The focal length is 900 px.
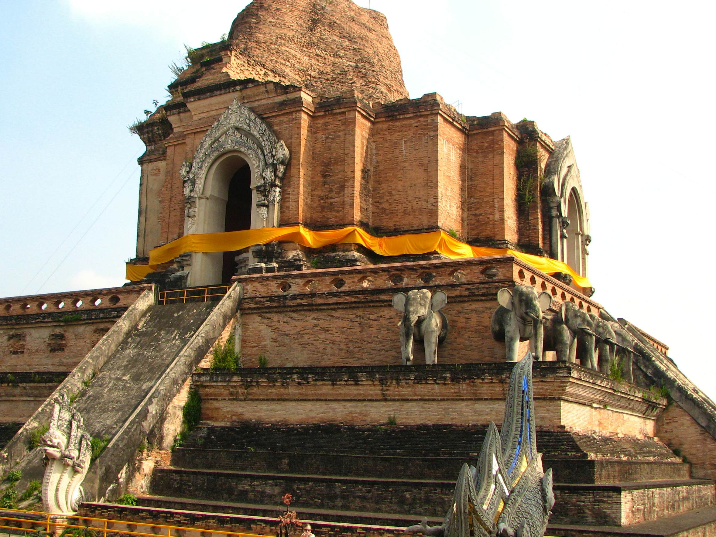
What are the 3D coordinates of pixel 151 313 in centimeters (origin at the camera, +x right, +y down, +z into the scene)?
(-431, 95, 1864)

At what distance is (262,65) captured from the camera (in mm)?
22799

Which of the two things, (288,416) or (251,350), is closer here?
(288,416)

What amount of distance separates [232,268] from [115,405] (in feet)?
27.4

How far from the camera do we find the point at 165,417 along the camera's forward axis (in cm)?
1502

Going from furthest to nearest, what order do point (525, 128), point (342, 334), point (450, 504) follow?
point (525, 128) > point (342, 334) > point (450, 504)

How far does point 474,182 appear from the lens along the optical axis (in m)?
21.5

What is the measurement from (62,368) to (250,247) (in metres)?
4.89

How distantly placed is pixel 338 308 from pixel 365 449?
397cm

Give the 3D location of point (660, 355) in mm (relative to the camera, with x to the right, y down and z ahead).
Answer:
(6626, 1898, 19935)

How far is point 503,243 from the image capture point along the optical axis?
67.8 ft

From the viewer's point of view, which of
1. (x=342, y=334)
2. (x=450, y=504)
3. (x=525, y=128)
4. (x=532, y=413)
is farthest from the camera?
(x=525, y=128)

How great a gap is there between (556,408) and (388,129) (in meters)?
9.76

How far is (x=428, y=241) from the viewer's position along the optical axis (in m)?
19.5

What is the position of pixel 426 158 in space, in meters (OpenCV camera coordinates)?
(1.56, -2.52, 20.49)

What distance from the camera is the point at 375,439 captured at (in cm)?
1396

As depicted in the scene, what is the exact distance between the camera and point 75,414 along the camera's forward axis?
13235mm

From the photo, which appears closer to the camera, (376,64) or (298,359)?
(298,359)

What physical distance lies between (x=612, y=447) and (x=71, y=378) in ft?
30.6

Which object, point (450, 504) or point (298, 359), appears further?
point (298, 359)

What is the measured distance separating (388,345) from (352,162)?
5383mm

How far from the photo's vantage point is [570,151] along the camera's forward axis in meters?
23.5

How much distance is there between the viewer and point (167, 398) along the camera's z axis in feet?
49.6
